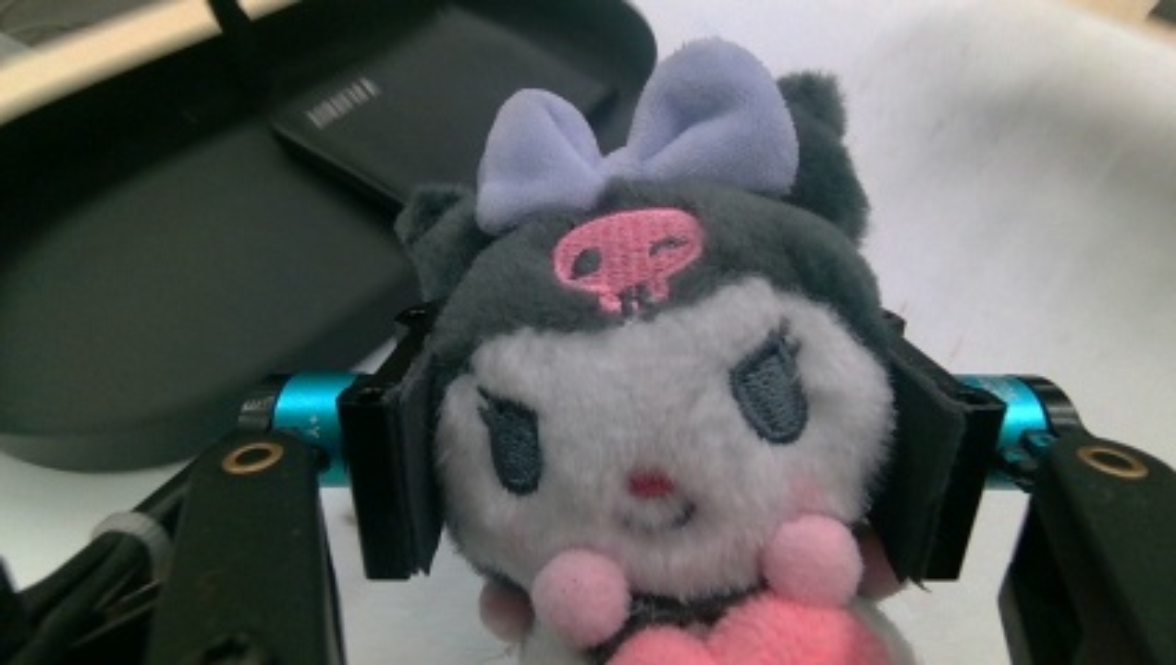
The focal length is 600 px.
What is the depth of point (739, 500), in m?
0.071
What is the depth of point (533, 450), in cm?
7.5
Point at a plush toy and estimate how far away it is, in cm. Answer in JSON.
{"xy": [658, 339], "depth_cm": 7.4}
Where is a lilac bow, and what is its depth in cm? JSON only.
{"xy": [711, 131], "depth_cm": 8.7}
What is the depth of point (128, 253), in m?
0.218
